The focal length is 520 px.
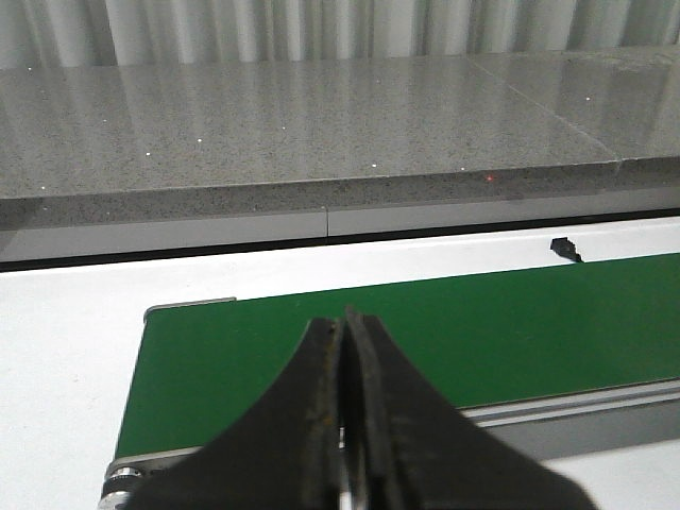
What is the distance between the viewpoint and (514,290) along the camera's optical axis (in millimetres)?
479

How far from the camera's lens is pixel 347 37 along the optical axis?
113.4cm

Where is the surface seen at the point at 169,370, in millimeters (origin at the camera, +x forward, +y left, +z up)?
(400, 131, -106)

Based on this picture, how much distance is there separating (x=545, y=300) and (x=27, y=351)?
495mm

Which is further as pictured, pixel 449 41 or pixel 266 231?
pixel 449 41

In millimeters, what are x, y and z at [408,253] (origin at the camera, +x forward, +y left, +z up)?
(658, -86, -28)

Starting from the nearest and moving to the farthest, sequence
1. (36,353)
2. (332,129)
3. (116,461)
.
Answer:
(116,461)
(36,353)
(332,129)

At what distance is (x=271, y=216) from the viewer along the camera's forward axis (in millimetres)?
651

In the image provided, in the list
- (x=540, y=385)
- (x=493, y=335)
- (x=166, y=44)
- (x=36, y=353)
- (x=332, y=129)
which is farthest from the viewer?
(x=166, y=44)

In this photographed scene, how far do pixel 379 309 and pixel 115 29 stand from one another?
0.929m

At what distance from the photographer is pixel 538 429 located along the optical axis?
0.387 m

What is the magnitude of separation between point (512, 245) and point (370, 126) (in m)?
0.272

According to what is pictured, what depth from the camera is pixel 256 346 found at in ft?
1.385

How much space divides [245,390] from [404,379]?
318mm

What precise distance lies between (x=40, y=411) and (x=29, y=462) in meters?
0.051

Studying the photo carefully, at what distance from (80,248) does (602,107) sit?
79.4cm

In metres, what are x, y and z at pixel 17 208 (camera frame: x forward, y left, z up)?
(0.598, 0.368, 0.026)

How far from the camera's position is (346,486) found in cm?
10.9

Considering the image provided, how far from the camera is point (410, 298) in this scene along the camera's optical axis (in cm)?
47.2

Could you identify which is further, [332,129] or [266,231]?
[332,129]

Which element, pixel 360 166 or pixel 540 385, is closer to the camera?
pixel 540 385

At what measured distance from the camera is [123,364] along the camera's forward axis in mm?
498

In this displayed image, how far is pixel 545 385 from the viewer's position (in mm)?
383
